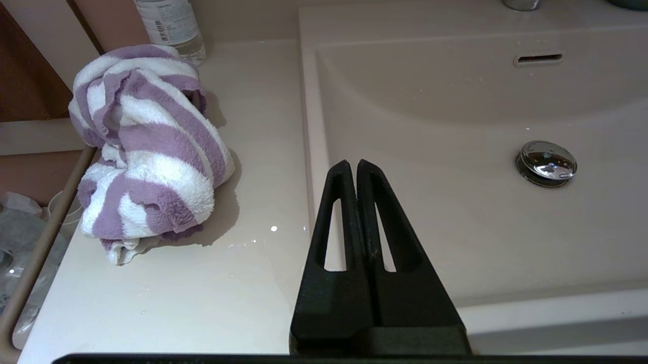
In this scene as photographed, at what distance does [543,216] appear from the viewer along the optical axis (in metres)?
0.354

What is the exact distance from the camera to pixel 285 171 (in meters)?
0.346

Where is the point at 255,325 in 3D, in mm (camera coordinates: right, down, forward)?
(-51, 103, 244)

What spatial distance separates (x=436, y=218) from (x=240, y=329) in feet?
0.717

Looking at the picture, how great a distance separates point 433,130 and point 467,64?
93mm

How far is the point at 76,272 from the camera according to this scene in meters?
0.265

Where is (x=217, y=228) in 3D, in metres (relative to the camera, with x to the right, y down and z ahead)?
(-0.097, 0.038, 0.298)

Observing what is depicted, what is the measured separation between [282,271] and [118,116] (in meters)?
0.188

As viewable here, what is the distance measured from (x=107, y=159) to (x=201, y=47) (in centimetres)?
24.8

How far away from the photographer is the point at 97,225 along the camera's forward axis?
0.250 meters

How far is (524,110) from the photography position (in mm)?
454

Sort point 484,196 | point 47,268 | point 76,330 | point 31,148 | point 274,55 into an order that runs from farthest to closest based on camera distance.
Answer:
point 31,148 → point 274,55 → point 484,196 → point 47,268 → point 76,330

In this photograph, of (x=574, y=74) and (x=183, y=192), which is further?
(x=574, y=74)

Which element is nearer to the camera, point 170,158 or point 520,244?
point 170,158

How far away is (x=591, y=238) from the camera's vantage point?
338 mm

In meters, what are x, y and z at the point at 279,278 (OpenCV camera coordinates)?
(-0.036, 0.075, 0.269)

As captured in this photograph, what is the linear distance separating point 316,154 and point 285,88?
0.197 m

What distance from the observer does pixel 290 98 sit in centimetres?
42.6

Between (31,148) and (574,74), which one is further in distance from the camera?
(31,148)

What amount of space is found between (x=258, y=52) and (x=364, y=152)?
24.6 centimetres

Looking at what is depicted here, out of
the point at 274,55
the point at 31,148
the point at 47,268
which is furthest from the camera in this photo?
the point at 31,148

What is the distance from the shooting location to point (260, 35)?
511 millimetres

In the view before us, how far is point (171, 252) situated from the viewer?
281mm
